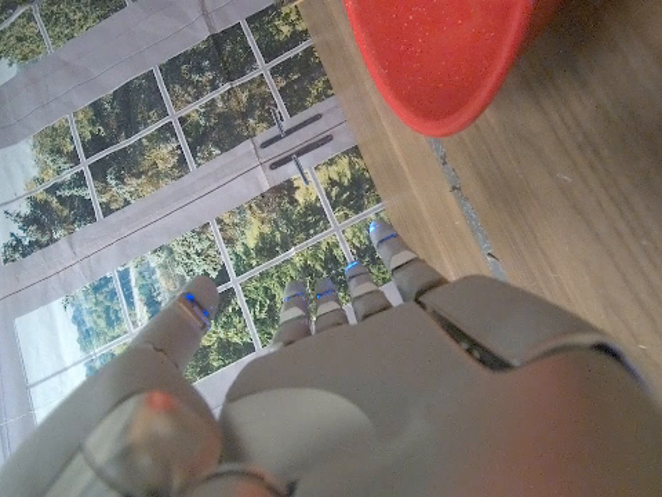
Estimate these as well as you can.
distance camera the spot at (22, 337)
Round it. By my estimate, the spot at (22, 337) is 52 cm from the camera.
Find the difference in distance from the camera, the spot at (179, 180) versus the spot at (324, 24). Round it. The spot at (179, 180) is more remote from the camera than the spot at (324, 24) by 10 cm.
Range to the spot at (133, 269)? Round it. The distance from the camera to the spot at (133, 269) is 54 cm.
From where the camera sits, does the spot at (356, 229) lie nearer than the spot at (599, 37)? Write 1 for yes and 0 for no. 0
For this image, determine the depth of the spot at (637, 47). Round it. From where the picture was taken, the spot at (637, 47) is about 11 cm away.
